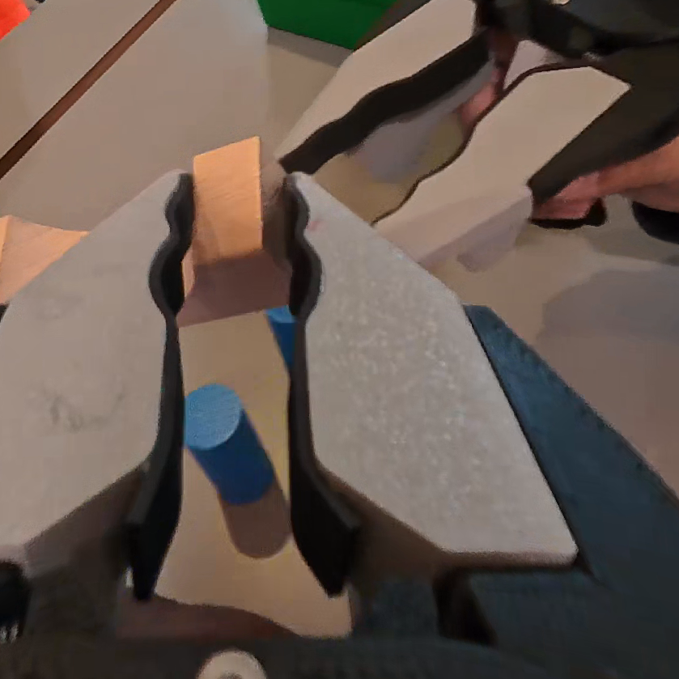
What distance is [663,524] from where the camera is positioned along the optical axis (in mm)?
76

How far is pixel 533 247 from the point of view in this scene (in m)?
0.374

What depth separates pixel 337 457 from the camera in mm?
77

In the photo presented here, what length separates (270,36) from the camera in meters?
0.526

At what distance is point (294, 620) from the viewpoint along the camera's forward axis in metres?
0.291

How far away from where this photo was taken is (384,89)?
21.3cm

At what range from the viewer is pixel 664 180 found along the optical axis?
9.71 inches

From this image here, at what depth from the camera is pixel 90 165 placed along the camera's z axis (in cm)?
46.8

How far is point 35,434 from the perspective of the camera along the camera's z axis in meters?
0.073
